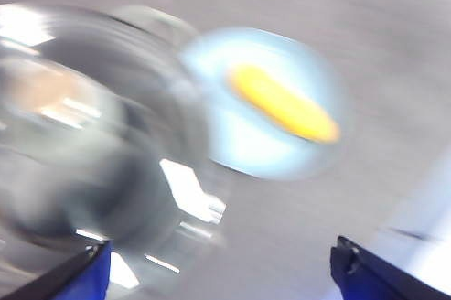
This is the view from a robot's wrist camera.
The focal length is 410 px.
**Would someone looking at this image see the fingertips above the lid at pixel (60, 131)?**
No

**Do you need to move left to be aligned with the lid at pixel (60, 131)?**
Yes

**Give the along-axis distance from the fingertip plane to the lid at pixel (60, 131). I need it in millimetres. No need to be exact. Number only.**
169

